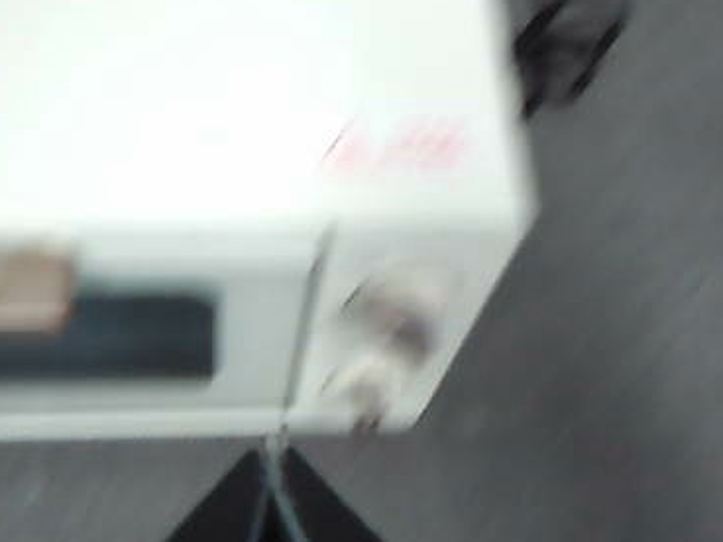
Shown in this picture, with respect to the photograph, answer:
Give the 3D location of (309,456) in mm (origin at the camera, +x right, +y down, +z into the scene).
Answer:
(-26, 94, 445)

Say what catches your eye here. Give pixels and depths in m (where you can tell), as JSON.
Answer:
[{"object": "dark cord", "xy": [572, 30]}, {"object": "oven", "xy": [61, 50], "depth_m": 0.289}]

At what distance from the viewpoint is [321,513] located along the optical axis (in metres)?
0.105

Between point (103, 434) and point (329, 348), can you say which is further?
point (103, 434)

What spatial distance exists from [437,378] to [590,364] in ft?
0.464

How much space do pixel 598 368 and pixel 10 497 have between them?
1.028 ft

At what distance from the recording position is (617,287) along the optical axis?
525 mm

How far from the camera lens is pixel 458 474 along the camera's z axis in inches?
17.82

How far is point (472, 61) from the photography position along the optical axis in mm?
311

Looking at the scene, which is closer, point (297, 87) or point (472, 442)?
point (297, 87)

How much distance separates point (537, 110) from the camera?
0.586 m

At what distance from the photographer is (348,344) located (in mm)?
350

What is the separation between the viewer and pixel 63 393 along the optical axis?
0.377m

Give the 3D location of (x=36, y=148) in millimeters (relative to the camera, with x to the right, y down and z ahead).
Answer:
(-101, -39, 270)

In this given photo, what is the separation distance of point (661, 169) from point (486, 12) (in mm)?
290

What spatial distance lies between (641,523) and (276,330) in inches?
9.05

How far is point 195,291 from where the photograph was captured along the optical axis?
308 mm

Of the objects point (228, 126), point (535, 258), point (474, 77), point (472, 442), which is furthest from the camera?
point (535, 258)
